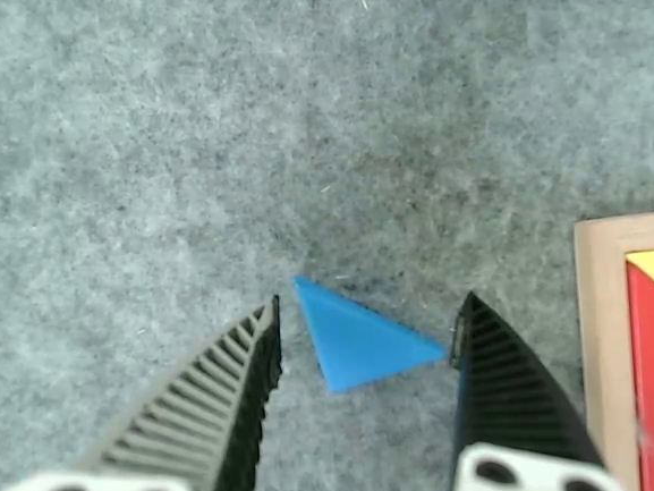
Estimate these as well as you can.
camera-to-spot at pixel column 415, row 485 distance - 151 millimeters.
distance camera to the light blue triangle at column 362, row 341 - 136 millimeters.
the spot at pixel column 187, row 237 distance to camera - 139 millimeters.
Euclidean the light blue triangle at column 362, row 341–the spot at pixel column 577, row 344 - 66 millimeters.
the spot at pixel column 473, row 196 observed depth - 145 millimeters.
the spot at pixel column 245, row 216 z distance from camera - 140 millimeters.
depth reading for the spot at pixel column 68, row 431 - 141 millimeters.
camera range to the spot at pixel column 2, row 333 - 138 millimeters.
